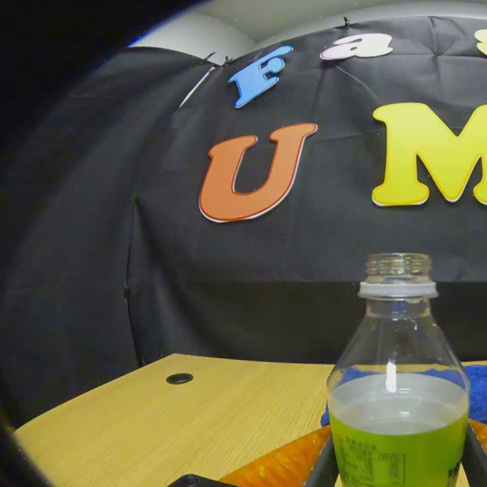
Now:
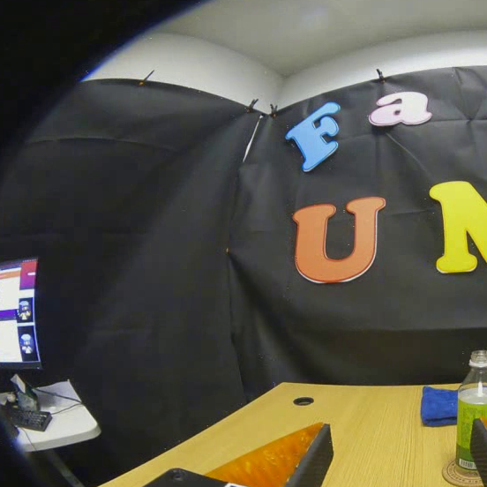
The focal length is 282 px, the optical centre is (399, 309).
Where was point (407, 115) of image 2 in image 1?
[364, 50]
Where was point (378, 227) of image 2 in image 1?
[302, 153]
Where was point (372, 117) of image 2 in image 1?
[324, 54]
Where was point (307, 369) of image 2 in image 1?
[206, 337]
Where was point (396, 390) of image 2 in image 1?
[307, 370]
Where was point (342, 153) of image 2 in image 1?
[281, 87]
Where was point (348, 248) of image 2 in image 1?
[262, 179]
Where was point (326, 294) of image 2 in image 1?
[228, 236]
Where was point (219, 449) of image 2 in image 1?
[63, 434]
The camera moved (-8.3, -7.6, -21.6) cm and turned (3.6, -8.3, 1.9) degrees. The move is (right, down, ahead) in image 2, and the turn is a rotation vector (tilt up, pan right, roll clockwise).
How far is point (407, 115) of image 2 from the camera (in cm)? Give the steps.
In image 1: (364, 50)
Lens distortion: too large to triangulate
Depth ≈ 73.5 cm
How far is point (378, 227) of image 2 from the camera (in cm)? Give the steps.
In image 1: (302, 153)
Lens distortion: too large to triangulate
Depth ≈ 74.9 cm
